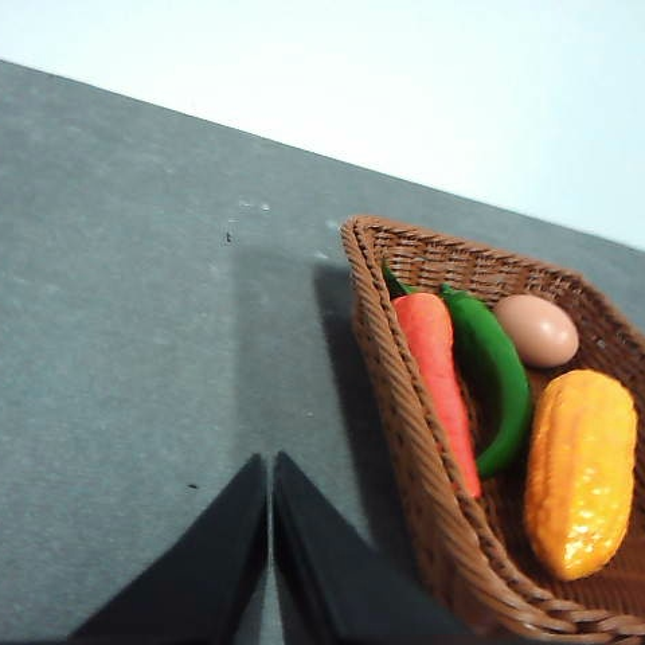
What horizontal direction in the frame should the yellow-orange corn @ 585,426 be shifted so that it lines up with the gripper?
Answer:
left
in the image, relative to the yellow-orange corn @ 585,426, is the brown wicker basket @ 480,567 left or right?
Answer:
left
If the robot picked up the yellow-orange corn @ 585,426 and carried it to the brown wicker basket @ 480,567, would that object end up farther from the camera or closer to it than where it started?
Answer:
closer
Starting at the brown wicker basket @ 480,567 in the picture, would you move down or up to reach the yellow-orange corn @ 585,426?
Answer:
up
